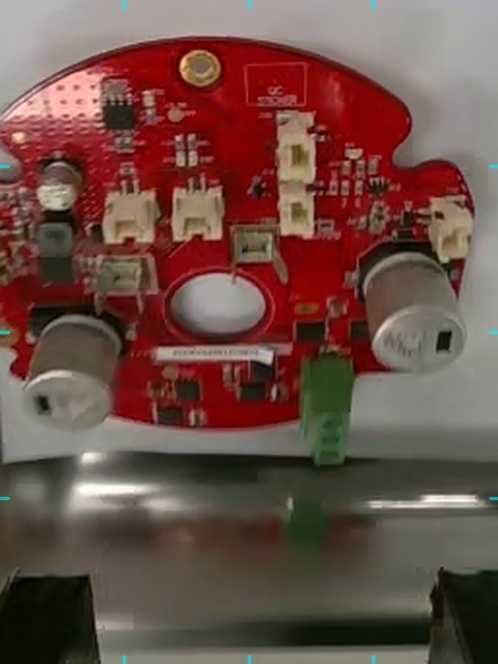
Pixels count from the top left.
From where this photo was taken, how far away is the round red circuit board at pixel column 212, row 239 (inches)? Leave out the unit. 5.3
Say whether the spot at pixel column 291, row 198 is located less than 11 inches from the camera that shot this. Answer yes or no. Yes.
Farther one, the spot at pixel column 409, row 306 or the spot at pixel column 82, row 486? spot at pixel column 82, row 486
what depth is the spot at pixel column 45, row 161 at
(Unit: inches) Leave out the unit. 4.9
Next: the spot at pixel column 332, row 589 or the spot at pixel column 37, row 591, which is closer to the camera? spot at pixel column 37, row 591
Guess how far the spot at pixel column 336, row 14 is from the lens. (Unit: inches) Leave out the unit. 4.8
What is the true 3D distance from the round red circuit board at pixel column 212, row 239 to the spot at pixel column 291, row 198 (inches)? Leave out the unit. 0.7
